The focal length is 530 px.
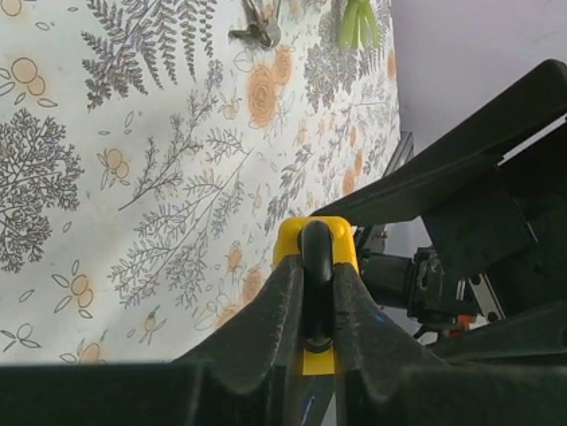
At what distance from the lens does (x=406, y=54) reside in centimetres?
73.3

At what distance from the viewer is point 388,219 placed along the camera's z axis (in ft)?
0.801

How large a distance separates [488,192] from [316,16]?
11.34 inches

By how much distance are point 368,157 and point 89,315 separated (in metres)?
0.451

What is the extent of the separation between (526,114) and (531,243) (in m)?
0.055

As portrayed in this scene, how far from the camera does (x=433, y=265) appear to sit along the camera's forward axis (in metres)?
0.571

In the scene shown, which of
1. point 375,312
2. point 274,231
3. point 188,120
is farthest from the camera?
point 274,231

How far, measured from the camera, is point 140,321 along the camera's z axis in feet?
0.946

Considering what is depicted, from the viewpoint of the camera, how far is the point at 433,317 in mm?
562

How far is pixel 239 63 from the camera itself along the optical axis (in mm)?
353

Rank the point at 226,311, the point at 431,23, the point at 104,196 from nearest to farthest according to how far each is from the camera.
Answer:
the point at 104,196 < the point at 226,311 < the point at 431,23

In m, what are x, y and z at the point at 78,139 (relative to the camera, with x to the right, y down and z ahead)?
(-0.090, -0.033, 0.238)

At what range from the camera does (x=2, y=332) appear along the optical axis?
21.4 centimetres

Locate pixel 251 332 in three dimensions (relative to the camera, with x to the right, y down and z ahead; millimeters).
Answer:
(-5, 21, 92)

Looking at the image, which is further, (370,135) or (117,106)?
(370,135)

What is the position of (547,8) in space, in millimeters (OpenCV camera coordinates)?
(330, -255, 628)

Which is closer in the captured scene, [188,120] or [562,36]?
[188,120]

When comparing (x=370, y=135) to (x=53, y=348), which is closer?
(x=53, y=348)

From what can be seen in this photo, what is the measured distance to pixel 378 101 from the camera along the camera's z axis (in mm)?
651

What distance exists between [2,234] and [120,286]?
0.073 meters

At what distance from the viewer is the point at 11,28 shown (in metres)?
0.204

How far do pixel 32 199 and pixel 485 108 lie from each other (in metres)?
0.189

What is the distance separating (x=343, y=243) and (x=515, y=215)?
106 mm
